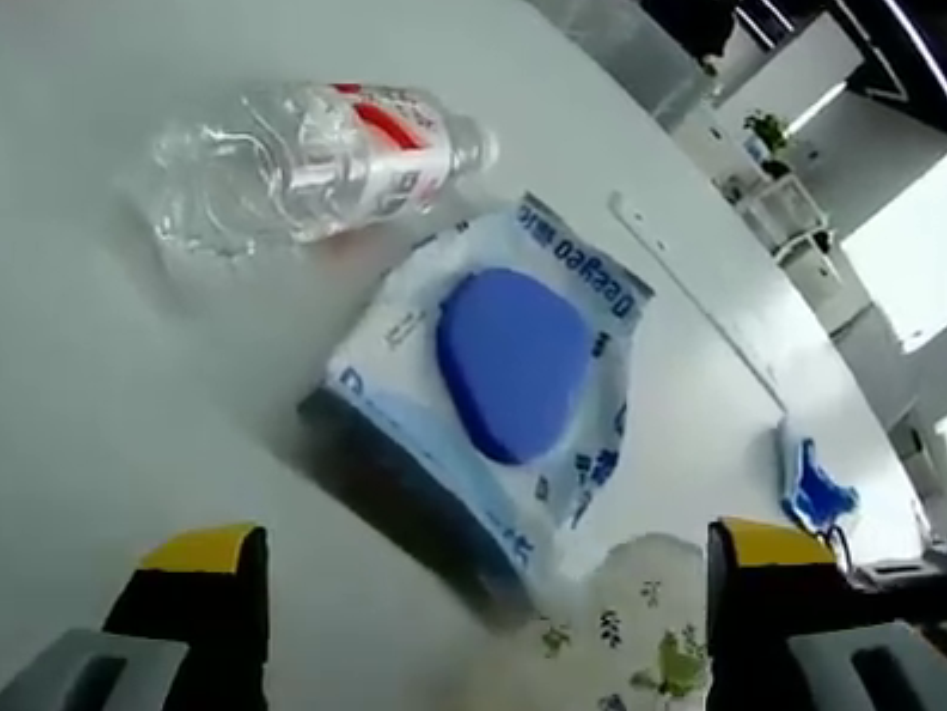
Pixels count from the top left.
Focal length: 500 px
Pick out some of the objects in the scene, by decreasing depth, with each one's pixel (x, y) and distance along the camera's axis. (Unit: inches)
1. green potted plant: [768, 130]; 121.0 in
2. blue plastic object: [811, 496]; 14.5 in
3. blue plastic object: [512, 353]; 8.5 in
4. blue wet wipes package: [486, 372]; 7.9 in
5. clear plastic bottle: [283, 163]; 5.7 in

